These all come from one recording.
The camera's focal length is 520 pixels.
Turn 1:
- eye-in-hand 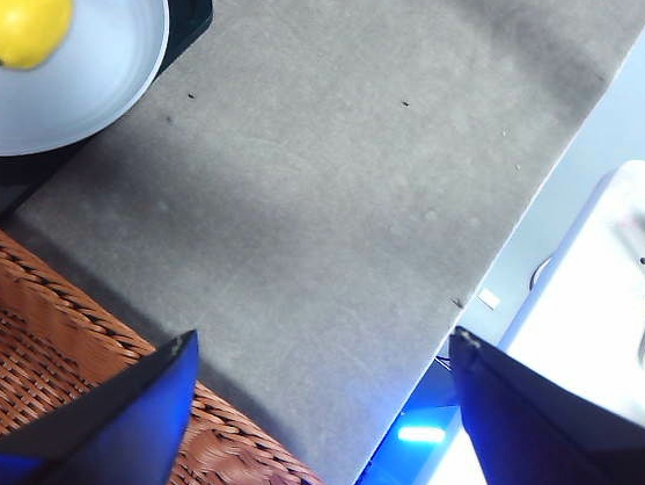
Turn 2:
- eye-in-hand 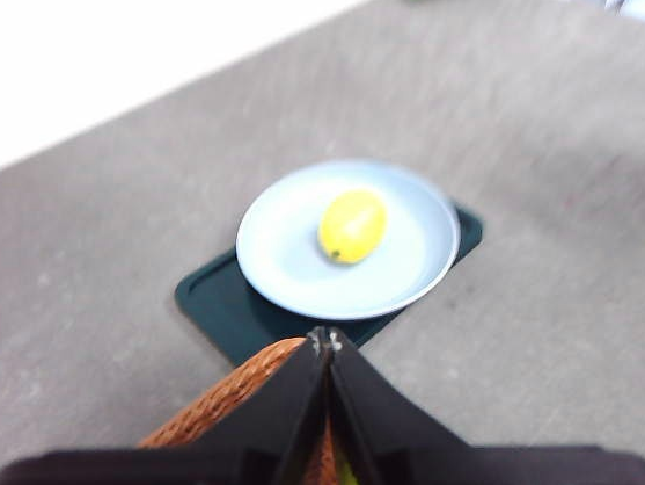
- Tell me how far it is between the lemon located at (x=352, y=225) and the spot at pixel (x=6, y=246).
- 0.372 m
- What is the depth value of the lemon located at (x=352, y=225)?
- 0.463 m
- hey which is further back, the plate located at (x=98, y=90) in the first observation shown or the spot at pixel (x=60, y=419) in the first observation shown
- the plate located at (x=98, y=90) in the first observation shown
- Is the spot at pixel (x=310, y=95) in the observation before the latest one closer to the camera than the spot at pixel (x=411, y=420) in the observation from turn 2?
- nope
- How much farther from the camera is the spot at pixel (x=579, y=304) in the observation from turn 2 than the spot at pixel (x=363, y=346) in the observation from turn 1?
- 0.081 m
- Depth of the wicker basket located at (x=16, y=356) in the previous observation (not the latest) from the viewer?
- 0.319 m
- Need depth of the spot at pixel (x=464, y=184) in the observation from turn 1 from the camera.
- 0.413 m
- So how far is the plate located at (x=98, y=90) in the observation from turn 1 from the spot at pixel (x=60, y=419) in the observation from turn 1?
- 0.345 m
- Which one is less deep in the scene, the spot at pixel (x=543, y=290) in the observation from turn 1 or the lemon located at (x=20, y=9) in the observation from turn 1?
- the lemon located at (x=20, y=9) in the observation from turn 1
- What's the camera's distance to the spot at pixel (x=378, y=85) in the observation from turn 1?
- 0.421 m
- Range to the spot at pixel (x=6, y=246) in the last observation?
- 0.558 m
